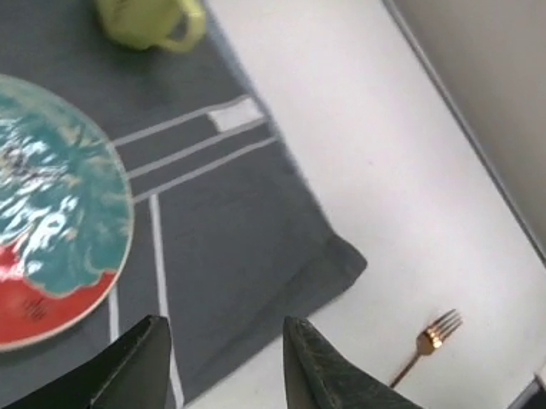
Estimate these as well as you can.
**Question:** closest to cam between the point at [403, 248] and the point at [167, 396]?
a: the point at [403, 248] b: the point at [167, 396]
**Answer:** b: the point at [167, 396]

**Question:** the point at [508, 115] or the point at [126, 179] nearer to camera
a: the point at [508, 115] b: the point at [126, 179]
**Answer:** b: the point at [126, 179]

**Question:** Compared with the point at [328, 228], is the point at [109, 388] closer to the camera?
a: Yes b: No
**Answer:** a: Yes

**Question:** What's the as-the-crow-flies distance from the point at [109, 388] to the point at [33, 30]?
a: 13 centimetres b: 24 centimetres c: 7 centimetres d: 47 centimetres
**Answer:** d: 47 centimetres

**Question:** Please give distance of the point at [508, 115] from the point at [167, 396].
a: 110 centimetres b: 207 centimetres c: 58 centimetres
**Answer:** c: 58 centimetres

